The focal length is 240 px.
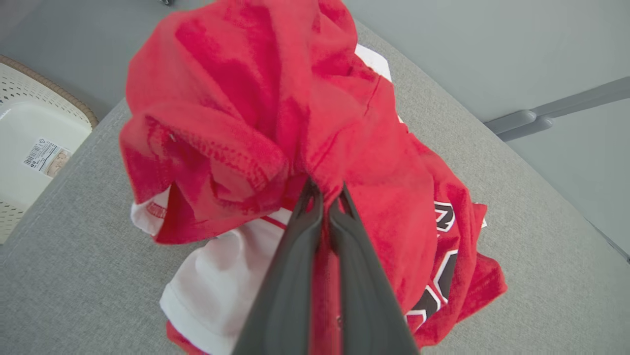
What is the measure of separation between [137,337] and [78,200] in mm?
100

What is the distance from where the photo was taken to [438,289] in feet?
0.543

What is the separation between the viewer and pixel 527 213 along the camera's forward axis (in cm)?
24.7

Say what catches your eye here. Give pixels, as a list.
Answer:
- red jersey [236, 99]

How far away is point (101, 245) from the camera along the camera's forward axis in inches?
6.10

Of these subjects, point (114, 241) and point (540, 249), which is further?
point (540, 249)

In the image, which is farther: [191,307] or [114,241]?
[114,241]

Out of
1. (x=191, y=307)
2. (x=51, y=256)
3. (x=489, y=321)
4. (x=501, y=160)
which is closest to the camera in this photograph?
(x=191, y=307)

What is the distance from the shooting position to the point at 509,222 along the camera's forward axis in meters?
0.236

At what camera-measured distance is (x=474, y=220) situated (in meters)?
0.197

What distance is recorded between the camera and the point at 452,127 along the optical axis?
0.779ft

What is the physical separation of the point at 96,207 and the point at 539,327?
15.95 inches

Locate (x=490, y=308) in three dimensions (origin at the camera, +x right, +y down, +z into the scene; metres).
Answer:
(0.163, 0.128, 0.214)

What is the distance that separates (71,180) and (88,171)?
0.042ft

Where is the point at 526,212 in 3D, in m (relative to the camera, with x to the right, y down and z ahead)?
(0.225, 0.044, 0.247)

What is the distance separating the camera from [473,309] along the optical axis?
0.186m

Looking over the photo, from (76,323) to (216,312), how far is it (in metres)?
0.113

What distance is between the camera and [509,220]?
236 mm
